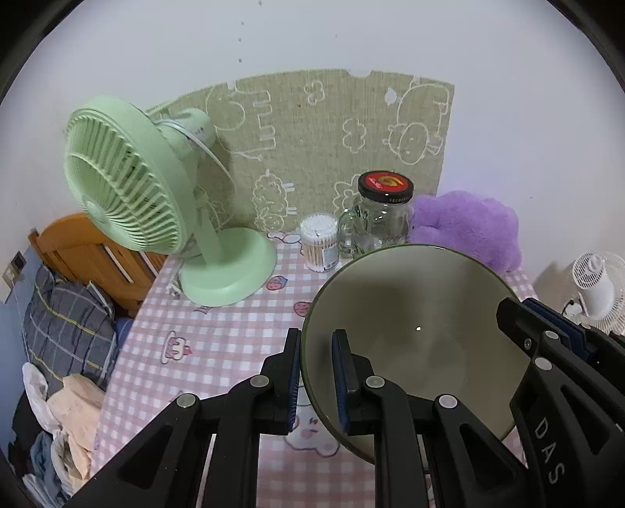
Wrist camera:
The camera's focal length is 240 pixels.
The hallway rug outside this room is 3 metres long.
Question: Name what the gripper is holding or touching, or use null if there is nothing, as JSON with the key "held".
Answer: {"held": "bowl"}

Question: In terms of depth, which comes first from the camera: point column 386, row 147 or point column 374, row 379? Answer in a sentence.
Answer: Point column 374, row 379 is the nearer one.

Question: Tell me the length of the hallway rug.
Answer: The hallway rug is 3 metres long.

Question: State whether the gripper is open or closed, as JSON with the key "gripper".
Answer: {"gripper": "open"}

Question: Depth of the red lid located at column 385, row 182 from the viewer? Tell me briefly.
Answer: Maybe 27.6 centimetres.

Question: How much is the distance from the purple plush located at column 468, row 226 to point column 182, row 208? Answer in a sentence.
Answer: That's roughly 37.2 centimetres.

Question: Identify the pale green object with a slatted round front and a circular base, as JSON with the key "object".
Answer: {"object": "desk fan"}

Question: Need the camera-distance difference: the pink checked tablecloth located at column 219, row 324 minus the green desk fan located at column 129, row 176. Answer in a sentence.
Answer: The pink checked tablecloth located at column 219, row 324 sits 18.1 centimetres further back.

